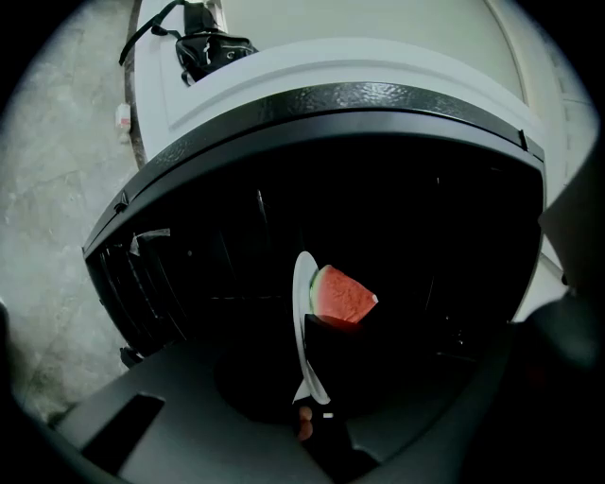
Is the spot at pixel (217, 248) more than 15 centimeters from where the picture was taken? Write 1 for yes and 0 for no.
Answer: 1
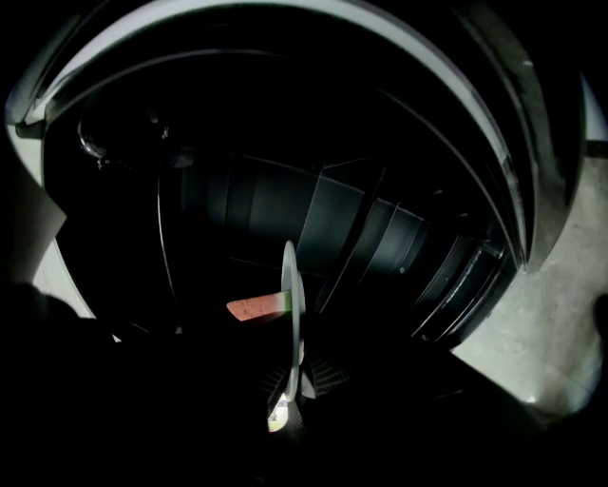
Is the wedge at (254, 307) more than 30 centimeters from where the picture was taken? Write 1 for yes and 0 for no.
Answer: 0
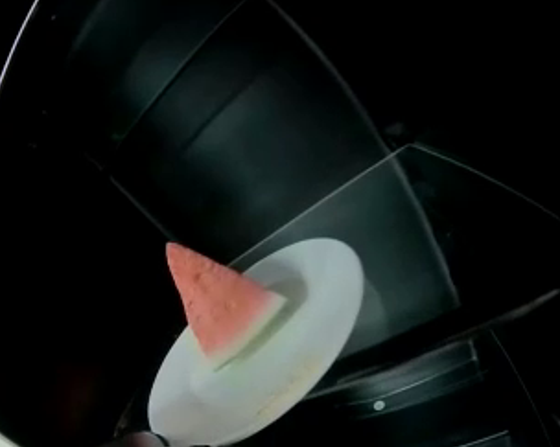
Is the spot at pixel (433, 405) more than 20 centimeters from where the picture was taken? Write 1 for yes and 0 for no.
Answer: 1
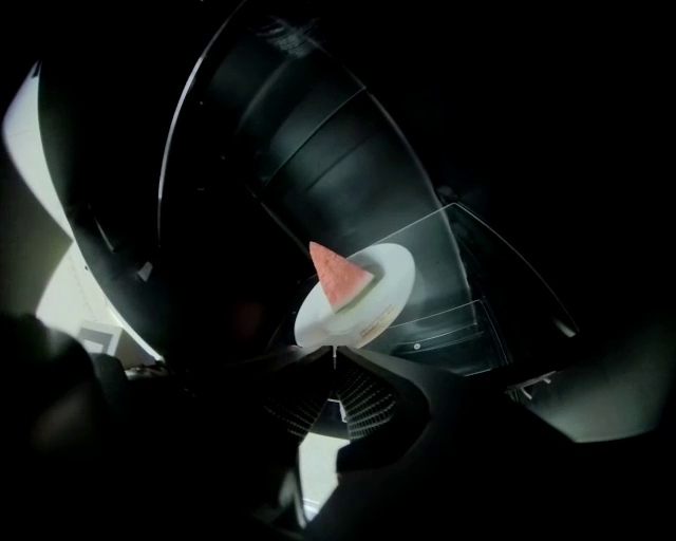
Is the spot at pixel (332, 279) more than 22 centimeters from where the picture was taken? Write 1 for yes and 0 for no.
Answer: 0
